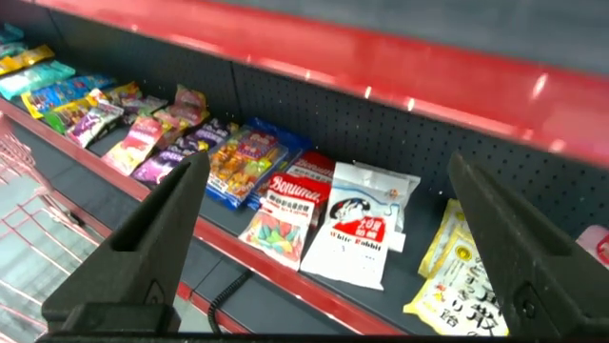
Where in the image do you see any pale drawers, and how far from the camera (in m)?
I can't tell, because I don't see any pale drawers.
The spot at <461, 230> is how far from the camera? (Unit: m) Tell me briefly.
0.556 metres from the camera.
The spot at <567, 101> — depth? (Unit: m) Tell me briefly.
0.163 metres or so.
